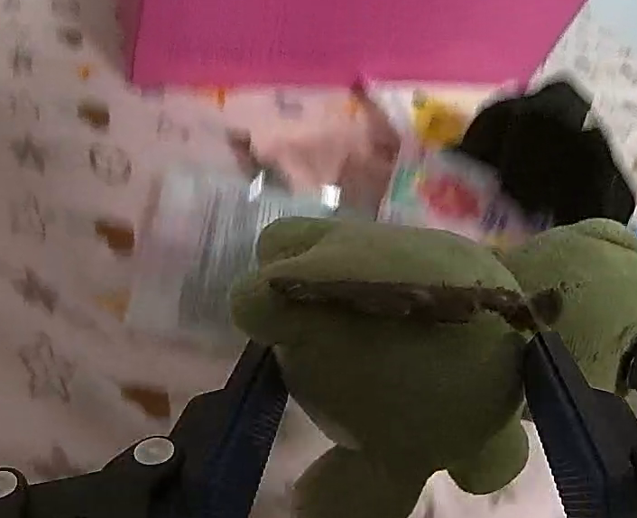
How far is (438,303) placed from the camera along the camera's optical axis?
0.11 m

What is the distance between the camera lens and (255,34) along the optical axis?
27.9 centimetres

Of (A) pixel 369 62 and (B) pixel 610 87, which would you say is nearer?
(A) pixel 369 62

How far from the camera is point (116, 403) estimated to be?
179 mm

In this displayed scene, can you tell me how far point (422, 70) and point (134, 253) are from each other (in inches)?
8.77

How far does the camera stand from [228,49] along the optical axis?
0.28 metres

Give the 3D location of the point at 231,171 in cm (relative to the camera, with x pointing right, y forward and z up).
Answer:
(-4.2, 26.2, 4.1)

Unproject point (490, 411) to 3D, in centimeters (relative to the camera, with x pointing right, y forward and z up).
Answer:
(3.4, 10.8, -3.2)

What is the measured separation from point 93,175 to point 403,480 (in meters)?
0.19

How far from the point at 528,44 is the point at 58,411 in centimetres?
35.8

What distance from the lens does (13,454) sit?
6.12 inches

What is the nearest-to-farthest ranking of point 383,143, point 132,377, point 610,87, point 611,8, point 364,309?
point 364,309 < point 132,377 < point 383,143 < point 610,87 < point 611,8

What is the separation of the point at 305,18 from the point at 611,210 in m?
0.18

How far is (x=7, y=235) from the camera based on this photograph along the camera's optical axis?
0.20 m

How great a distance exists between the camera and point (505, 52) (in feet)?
1.15

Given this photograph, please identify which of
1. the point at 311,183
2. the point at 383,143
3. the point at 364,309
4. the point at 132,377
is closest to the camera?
the point at 364,309

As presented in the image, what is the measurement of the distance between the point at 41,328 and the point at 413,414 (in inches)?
5.70

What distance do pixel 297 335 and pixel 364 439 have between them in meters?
0.03

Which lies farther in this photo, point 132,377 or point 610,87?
point 610,87

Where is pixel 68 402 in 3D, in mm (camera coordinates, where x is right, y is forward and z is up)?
(-86, 173, -50)

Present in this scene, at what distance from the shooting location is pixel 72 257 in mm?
207

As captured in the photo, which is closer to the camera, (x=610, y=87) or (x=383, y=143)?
(x=383, y=143)

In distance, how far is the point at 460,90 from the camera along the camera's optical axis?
1.178 ft
